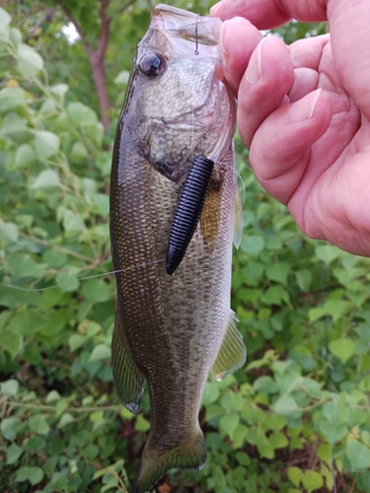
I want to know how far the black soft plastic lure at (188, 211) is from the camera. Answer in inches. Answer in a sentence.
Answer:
The distance between the lens and the black soft plastic lure at (188, 211) is 10.1 in.
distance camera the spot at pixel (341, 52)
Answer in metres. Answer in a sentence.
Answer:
The range from the camera to the spot at pixel (341, 52) is 0.253 m.
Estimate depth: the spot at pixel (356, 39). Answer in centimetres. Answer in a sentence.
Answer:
Relative to the camera, the spot at pixel (356, 39) sits at a depth of 24.5 cm.
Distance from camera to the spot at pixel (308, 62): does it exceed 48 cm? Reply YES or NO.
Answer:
NO.
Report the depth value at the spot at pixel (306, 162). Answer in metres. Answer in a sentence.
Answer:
The distance between the lens and the spot at pixel (306, 162) is 0.300 m.
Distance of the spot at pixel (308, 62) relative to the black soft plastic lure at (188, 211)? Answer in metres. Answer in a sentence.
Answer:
The black soft plastic lure at (188, 211) and the spot at pixel (308, 62) sit about 0.126 m from each other.
